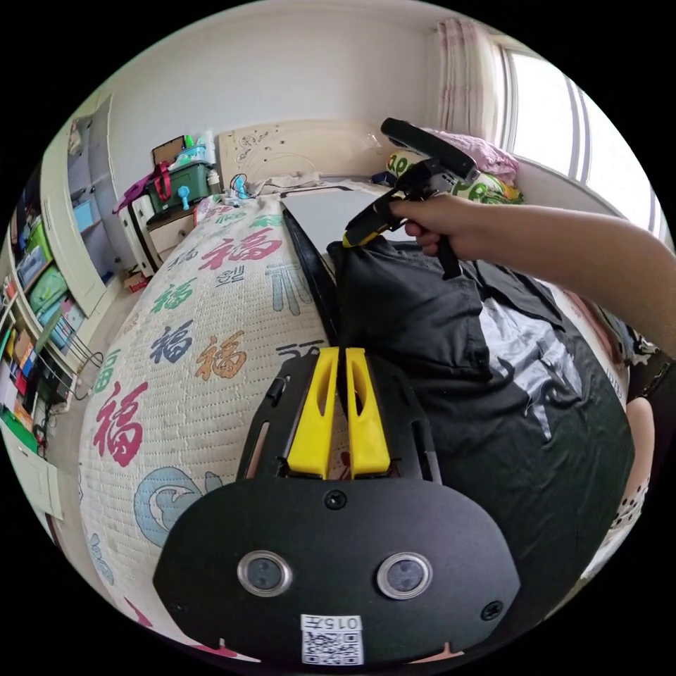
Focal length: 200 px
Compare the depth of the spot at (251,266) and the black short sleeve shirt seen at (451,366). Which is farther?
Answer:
The spot at (251,266).
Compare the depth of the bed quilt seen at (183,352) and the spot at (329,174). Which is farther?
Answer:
The spot at (329,174).
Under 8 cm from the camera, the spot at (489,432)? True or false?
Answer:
False.
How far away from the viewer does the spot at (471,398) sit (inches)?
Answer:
7.1 in.
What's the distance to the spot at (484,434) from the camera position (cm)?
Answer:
15.6 cm.
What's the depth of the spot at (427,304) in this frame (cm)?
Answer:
26.5 cm.
